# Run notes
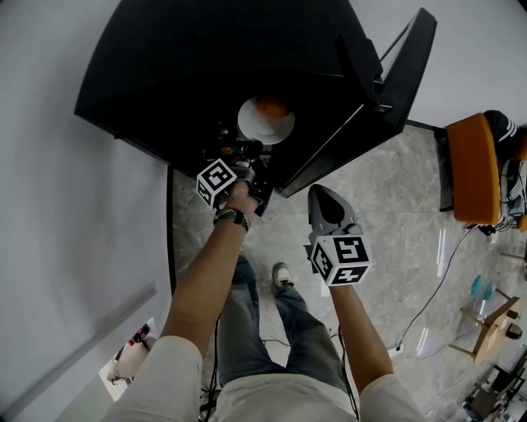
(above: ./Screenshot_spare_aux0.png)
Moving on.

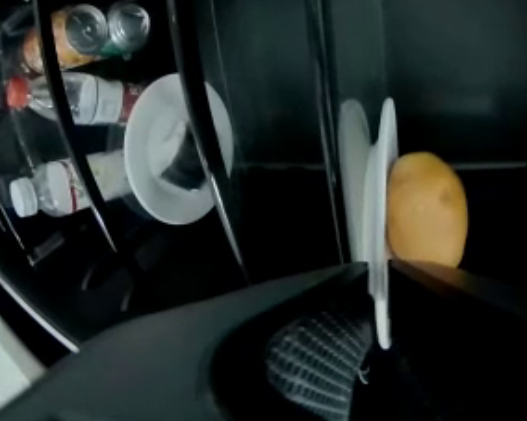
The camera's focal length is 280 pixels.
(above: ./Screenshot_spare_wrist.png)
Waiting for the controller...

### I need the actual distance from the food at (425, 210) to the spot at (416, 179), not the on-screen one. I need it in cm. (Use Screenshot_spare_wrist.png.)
2.1

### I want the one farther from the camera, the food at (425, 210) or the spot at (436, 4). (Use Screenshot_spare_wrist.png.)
spot at (436, 4)

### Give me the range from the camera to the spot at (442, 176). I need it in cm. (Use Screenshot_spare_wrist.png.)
15.3

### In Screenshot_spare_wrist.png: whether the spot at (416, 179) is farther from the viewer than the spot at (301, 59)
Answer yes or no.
no

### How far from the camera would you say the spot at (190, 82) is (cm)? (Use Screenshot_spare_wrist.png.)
11.6

